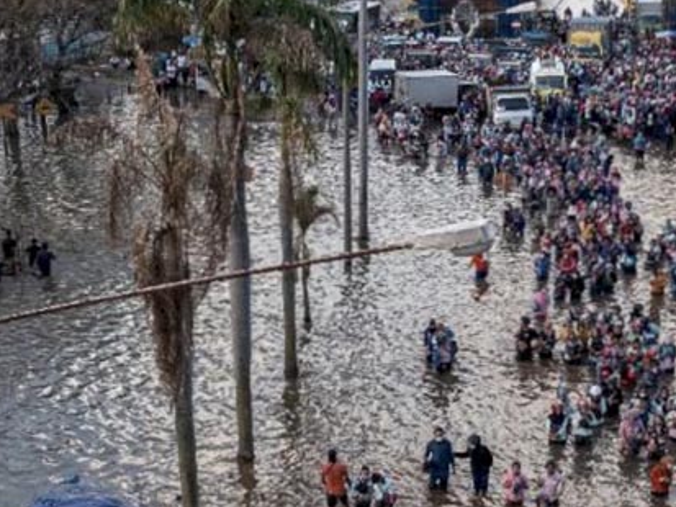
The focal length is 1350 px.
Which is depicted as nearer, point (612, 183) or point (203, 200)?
point (203, 200)

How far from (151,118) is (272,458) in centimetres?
684

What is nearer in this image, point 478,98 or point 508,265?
point 508,265

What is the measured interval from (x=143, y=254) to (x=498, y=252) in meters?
18.2

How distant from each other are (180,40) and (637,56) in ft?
157

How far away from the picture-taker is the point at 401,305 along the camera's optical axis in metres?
28.3

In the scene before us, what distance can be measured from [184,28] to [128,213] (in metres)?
4.07

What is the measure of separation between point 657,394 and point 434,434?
4.39 m

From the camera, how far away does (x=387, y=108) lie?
53.9 metres

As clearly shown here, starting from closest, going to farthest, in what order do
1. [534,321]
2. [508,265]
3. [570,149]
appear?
1. [534,321]
2. [508,265]
3. [570,149]

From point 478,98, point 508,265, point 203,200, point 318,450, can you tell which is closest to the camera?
point 203,200

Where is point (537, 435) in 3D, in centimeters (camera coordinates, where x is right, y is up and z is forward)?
(320, -292, 2149)

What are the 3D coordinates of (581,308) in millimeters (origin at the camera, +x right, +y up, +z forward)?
(5123, -1152, 28231)

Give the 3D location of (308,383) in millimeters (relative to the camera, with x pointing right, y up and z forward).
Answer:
(-519, -2295, 23770)

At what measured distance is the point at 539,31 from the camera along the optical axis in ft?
245

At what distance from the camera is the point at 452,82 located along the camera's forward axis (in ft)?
176

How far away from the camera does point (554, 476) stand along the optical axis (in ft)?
60.4

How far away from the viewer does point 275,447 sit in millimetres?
21113

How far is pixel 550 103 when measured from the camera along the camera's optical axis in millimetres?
50463

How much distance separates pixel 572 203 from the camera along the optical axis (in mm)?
35881

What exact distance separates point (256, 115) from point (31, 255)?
470 inches

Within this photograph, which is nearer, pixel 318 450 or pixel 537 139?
pixel 318 450

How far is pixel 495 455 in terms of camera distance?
67.9 ft
